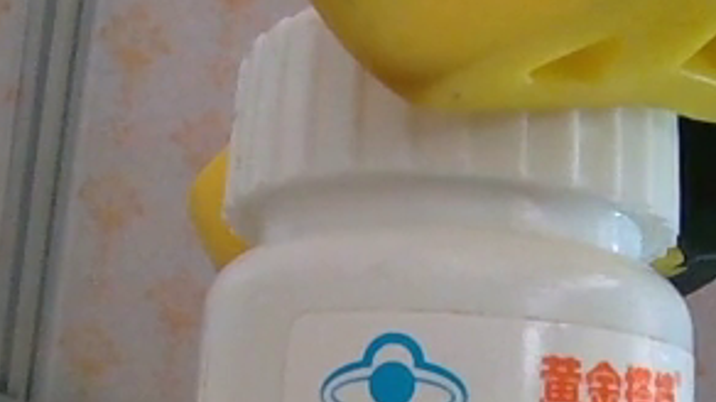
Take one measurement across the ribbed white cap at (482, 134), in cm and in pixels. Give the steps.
Real span ≈ 3.6 cm
Opposite edges: (237, 121), (678, 145)
Span in the image = sqrt((678 - 237)^2 + (145 - 121)^2) = 442 px
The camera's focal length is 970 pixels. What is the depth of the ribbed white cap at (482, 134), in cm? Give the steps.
Depth = focal length * real span / span in the image = 970 * 3.6 / 442 = 7.9 cm
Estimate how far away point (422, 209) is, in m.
0.071
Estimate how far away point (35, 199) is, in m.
0.727
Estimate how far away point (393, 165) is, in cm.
7.0
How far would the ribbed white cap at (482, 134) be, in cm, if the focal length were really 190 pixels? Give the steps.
Depth = focal length * real span / span in the image = 190 * 3.6 / 442 = 1.5 cm
